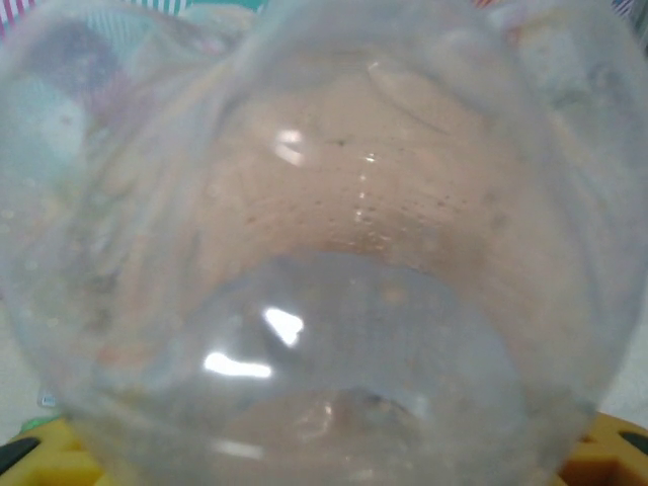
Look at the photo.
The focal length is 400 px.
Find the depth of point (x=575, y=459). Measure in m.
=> 0.057 meters
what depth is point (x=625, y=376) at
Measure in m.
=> 0.384 meters
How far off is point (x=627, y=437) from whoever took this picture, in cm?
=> 6.1 centimeters
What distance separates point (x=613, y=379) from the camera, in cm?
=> 38.3 centimeters
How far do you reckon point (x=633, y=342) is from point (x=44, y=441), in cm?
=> 48.6 centimeters
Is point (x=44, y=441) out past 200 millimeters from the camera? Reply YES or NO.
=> NO
